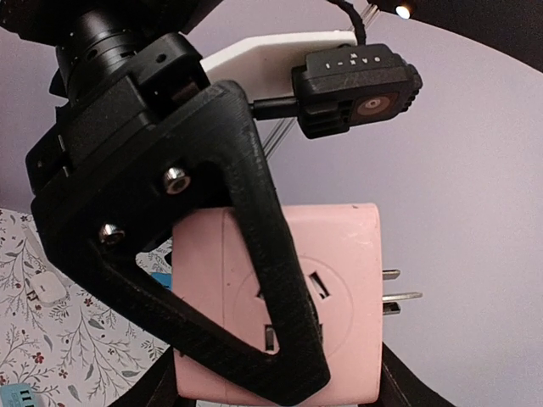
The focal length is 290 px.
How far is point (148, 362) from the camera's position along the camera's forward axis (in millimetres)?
435

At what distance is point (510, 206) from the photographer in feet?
1.457

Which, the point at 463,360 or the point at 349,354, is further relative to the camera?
the point at 463,360

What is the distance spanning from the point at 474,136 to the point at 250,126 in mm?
648

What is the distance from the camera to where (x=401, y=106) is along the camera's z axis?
4.60 inches

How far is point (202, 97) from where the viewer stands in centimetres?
6.1

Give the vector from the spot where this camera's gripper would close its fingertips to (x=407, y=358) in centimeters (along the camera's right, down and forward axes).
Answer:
(28.4, 27.9, 41.2)

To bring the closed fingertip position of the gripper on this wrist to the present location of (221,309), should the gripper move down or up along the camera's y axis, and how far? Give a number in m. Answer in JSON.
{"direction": "up", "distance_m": 0.025}

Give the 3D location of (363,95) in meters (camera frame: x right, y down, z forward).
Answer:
(0.035, -0.041, 0.102)

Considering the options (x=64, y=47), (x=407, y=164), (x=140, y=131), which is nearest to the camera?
(x=140, y=131)

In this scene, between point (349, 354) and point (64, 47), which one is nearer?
point (349, 354)

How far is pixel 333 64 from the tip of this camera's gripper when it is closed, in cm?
10.6

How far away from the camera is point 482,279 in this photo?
452 millimetres

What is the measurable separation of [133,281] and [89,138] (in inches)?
1.50

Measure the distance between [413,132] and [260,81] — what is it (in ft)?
2.019

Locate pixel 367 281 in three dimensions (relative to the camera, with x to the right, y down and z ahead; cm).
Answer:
(2.4, 2.0, 7.0)

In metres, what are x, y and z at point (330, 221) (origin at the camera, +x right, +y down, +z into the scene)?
(0.015, 0.005, 0.073)

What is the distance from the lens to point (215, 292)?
0.071 meters

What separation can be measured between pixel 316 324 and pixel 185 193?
0.046 m

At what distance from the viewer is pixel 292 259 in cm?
6.5

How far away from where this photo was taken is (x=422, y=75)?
2.036ft

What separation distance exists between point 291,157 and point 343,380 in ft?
2.541

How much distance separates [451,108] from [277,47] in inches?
25.17

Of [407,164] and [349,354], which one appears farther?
[407,164]

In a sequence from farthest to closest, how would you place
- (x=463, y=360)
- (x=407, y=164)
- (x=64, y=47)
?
(x=407, y=164) > (x=463, y=360) > (x=64, y=47)

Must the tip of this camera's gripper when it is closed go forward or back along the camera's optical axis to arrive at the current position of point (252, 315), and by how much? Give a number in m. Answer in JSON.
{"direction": "back", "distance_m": 0.025}

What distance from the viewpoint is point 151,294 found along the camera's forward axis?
64 millimetres
